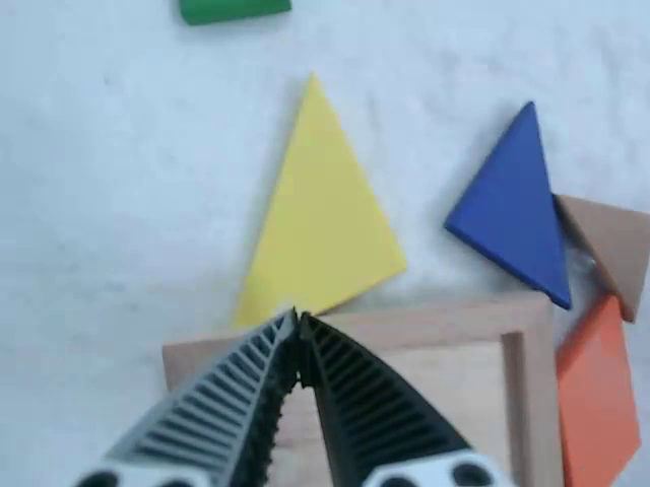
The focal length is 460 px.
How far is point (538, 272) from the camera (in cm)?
14.7
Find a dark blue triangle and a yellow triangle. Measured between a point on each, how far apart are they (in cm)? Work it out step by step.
Dark blue triangle: at (504, 217), depth ≈ 14.5 cm
Yellow triangle: at (328, 246), depth ≈ 14.7 cm
Gap across the image ≈ 5.6 cm
Depth gap = 14.7 − 14.5 = 0.2 cm
Straight-line distance = √(gap across the image² + depth gap²) = √(5.6² + 0.2²) = 5.6 cm
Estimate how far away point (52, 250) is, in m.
0.155
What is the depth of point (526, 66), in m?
0.141
